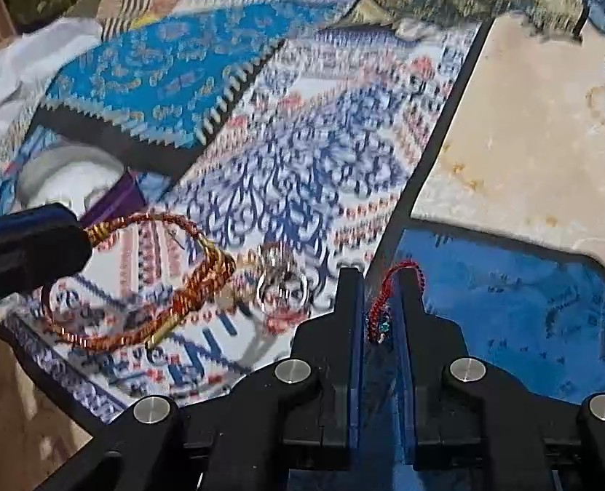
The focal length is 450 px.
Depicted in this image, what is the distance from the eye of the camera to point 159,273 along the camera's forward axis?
0.648ft

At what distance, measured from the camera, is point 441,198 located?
18.9 cm

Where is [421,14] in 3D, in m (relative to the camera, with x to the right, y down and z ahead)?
(0.110, -0.218, 0.375)

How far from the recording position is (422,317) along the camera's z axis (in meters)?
0.105

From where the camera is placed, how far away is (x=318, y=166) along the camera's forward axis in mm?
208

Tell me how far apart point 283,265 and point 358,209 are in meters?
0.041

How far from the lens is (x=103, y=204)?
240 millimetres

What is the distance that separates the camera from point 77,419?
139 millimetres

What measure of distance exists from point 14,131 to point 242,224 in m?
0.348

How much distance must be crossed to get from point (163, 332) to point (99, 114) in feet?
0.810

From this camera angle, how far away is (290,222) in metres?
0.197

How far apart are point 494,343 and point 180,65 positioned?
1.117 feet

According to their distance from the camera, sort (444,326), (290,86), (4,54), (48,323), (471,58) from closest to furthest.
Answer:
(444,326) → (48,323) → (471,58) → (290,86) → (4,54)

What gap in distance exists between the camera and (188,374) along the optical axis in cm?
15.2

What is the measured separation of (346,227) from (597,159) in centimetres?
14.8

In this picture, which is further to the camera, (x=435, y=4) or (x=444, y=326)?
(x=435, y=4)

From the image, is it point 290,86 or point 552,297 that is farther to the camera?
point 290,86

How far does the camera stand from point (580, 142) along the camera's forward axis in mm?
215

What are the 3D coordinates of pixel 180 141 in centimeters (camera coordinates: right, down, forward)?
(-9.0, -7.2, 31.2)

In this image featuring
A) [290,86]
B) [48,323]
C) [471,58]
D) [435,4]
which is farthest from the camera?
[435,4]

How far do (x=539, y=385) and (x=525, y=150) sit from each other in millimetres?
133

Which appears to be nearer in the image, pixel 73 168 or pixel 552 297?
pixel 552 297

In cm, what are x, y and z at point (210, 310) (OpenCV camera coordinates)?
(-3.7, 2.6, 17.8)
